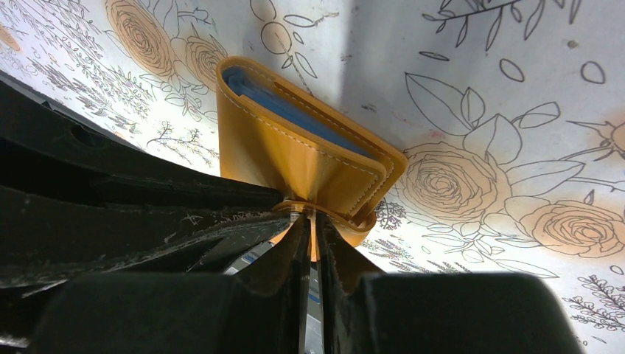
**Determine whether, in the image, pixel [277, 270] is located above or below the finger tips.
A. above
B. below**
B

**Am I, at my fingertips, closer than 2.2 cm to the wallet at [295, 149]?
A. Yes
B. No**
B

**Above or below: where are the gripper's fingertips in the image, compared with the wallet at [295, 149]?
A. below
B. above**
A

